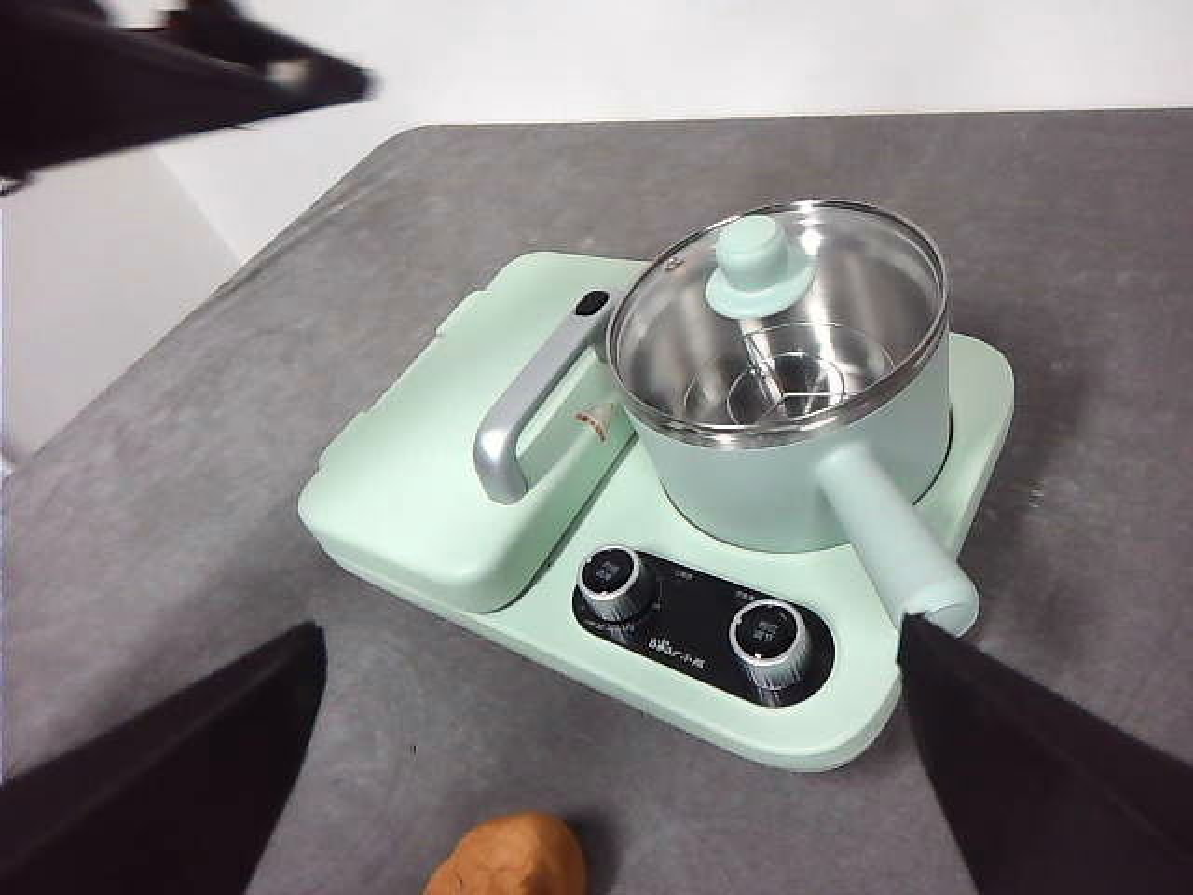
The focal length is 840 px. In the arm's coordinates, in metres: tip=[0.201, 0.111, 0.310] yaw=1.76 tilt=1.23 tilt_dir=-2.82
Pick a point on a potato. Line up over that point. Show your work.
Potato: pixel (507, 856)
Spot straight below the gripper: below the picture
Error right in the picture ≈ -0.136 m
Error up in the picture ≈ 0.079 m
Picture right, in the arm's axes = (cos(yaw), sin(yaw)) = (cos(1.76), sin(1.76)) = (-0.188, 0.982)
Picture up, in the arm's axes = (-sin(yaw), cos(yaw)) = (-0.982, -0.188)
Move = error right · picture right + error up · picture up = -0.136 · (-0.188, 0.982) + 0.079 · (-0.982, -0.188) = (-0.052, -0.148) m
Goal = tip + move = (0.201, 0.111) + (-0.052, -0.148) = (0.149, -0.037) m
Distance to move = √((-0.052)² + (-0.148)²) = 0.157 m
Lined up before the move (within 0.02 m)? 0.157 ≥ 0.02, so no
